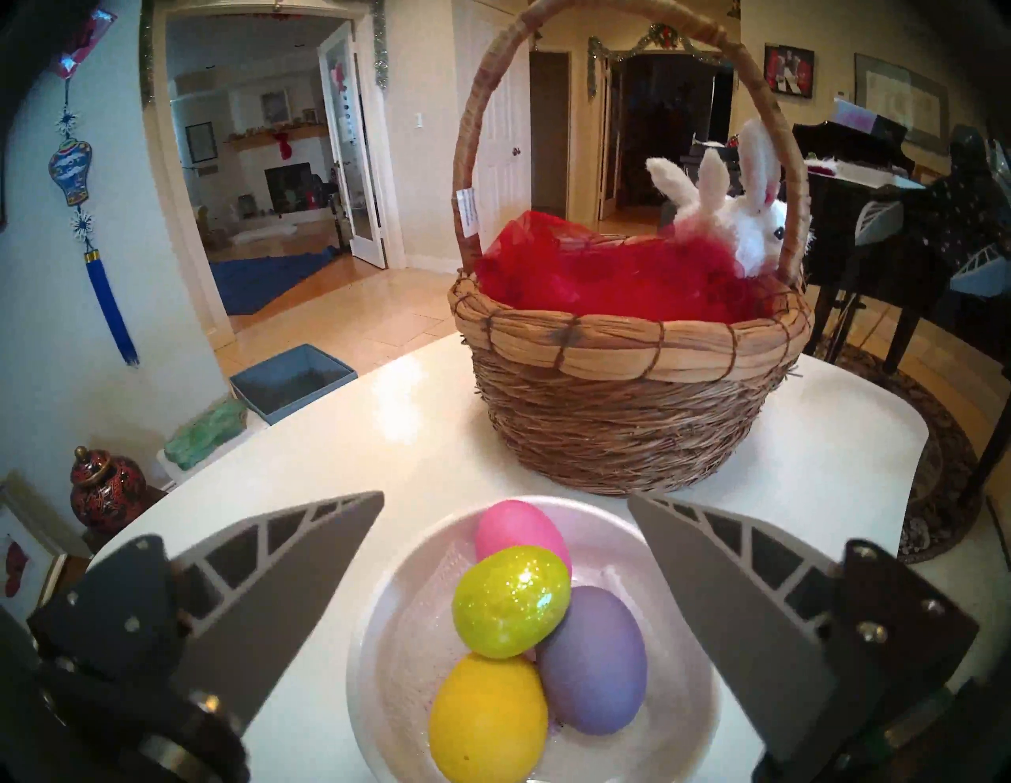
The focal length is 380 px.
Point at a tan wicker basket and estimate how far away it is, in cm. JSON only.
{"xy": [612, 406], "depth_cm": 19.7}
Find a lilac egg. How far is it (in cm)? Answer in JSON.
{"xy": [591, 662], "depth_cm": 12.3}
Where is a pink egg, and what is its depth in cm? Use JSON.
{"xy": [514, 523], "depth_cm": 16.4}
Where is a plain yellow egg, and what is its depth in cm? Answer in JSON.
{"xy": [489, 708], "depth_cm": 11.2}
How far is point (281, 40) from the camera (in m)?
2.85
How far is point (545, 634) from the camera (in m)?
0.12
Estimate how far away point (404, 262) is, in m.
3.39
